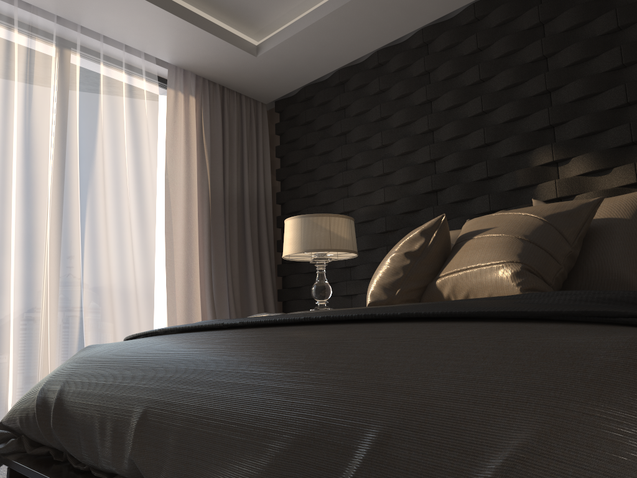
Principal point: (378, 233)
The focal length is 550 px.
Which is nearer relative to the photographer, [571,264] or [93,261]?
[571,264]

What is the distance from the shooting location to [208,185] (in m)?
4.01

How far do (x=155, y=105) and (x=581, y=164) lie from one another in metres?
2.86

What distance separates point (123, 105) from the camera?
360cm

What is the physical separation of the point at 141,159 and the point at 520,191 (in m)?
2.48

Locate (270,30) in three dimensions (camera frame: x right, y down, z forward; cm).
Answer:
(-77, -145, 389)

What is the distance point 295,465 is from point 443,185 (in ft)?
8.93

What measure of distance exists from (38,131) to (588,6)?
3092mm

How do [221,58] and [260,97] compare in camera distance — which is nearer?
[221,58]

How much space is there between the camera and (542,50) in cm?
299

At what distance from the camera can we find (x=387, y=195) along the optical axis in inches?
145

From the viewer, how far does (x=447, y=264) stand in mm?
2062

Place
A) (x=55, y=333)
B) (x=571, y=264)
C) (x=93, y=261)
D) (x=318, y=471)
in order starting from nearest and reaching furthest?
(x=318, y=471) < (x=571, y=264) < (x=55, y=333) < (x=93, y=261)

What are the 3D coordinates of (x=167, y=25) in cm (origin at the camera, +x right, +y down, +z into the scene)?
(-133, -131, 345)

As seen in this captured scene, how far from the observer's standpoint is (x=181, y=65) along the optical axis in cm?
397

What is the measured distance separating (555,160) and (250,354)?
7.45 feet

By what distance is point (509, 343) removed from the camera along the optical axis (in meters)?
0.74

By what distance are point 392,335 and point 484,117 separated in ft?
8.47

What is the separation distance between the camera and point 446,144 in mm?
3404

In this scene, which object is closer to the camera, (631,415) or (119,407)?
(631,415)

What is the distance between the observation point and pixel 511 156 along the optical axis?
3.09 m

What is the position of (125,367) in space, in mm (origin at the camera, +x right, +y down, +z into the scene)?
(-606, 320, 1308)

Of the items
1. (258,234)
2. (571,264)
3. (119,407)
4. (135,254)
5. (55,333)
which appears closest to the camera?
(119,407)
